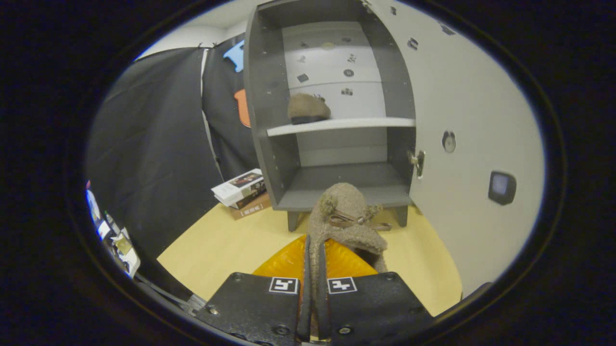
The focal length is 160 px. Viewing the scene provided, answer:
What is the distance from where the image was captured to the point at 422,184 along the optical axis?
0.915 feet

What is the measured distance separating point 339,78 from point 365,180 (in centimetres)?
43.3

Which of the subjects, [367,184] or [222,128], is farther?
[222,128]

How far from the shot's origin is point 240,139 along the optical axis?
0.836 m

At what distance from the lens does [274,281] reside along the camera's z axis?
6.2 cm

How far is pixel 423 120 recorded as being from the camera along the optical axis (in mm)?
243

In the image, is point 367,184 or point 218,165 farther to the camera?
point 218,165

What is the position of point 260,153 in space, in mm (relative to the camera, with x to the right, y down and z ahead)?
(-121, -57, 340)

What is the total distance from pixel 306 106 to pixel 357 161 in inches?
13.65

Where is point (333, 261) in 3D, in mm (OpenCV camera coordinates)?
(16, 74, 98)

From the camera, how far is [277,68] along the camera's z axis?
384 millimetres

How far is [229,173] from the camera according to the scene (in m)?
0.956

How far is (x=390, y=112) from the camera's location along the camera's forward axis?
431mm

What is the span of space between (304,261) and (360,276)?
4.2 centimetres

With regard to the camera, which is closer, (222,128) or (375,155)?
(375,155)

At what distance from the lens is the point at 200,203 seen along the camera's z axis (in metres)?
0.788

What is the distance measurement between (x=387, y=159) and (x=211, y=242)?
29.46 inches

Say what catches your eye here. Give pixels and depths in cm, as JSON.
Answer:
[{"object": "pale wooden table", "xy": [231, 245], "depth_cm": 39.7}, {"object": "grey shoe cabinet", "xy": [260, 96], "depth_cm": 31.1}, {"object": "fuzzy tan shoe", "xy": [344, 218], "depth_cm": 15.0}]
